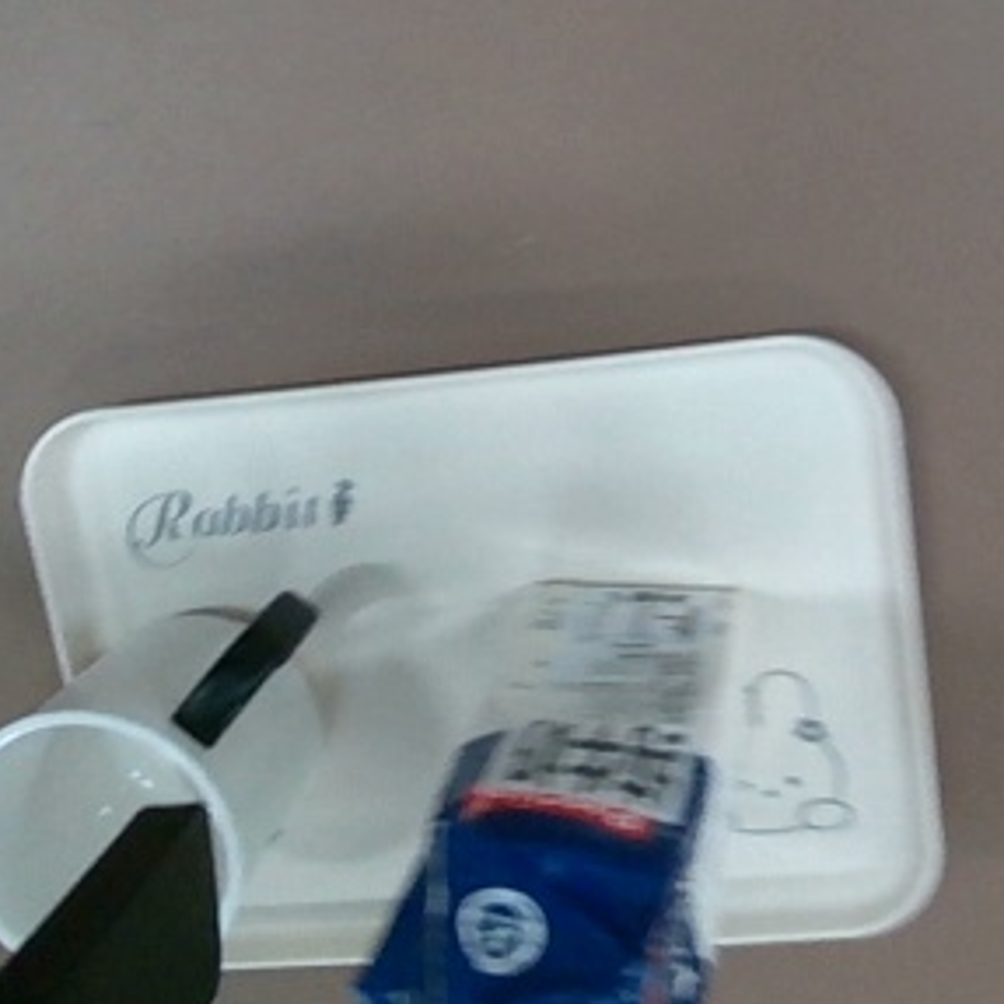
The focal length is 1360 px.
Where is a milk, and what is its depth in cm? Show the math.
Pixel: (561, 918)
Endpoints: (421, 867), (693, 884)
Span in pixels = √((693 - 421)² + (884 - 867)²) = 273 px
Real span ≈ 6.2 cm
Depth = focal length · real span / span in pixels = 1360 · 6.2 / 273 = 30.9 cm
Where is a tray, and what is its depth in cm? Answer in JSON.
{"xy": [631, 432], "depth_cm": 45.9}
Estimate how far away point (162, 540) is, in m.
0.48
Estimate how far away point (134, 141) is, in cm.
45.8
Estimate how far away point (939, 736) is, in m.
0.47
